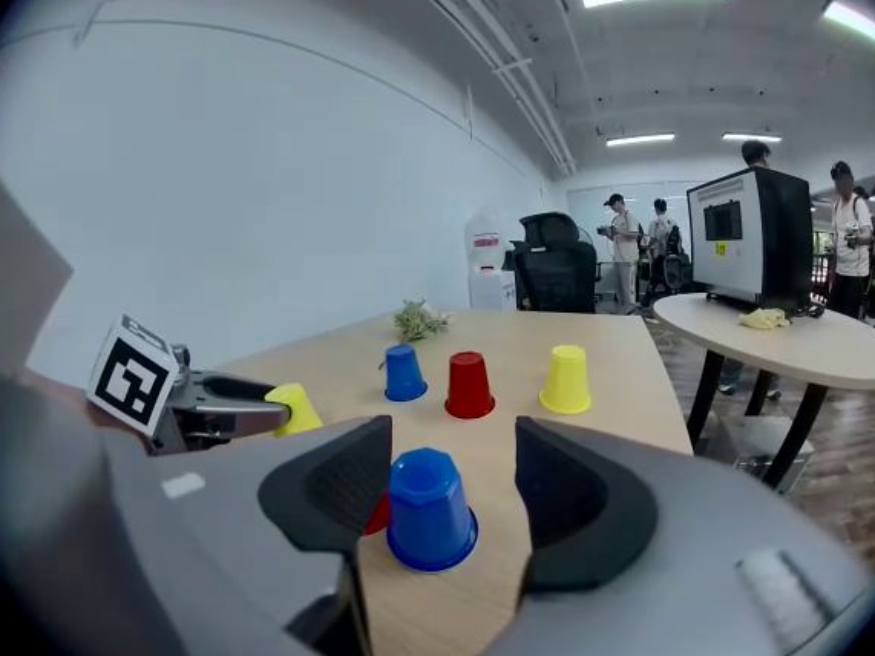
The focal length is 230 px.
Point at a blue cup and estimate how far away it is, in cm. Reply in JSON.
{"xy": [425, 509], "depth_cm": 10.7}
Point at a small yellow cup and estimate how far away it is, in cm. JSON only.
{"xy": [564, 394], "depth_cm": 27.6}
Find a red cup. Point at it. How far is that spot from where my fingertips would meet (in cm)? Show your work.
Where the fingertips would meet: at (436, 410), depth ~ 10.7 cm
Red cup: at (469, 394), depth ~ 29.3 cm
Forward = object depth - fingertip depth = 29.3 - 10.7 = 18.6 cm
Right of the fingertips ~ 3.2 cm
Down from the fingertips ~ 7.0 cm
Distance = sqrt(forward**2 + right**2 + down**2) = sqrt(18.6**2 + 3.2**2 + 7.0**2) = 20.1 cm
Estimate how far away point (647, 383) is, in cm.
29.8
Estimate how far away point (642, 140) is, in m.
2.796
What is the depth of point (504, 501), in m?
0.167
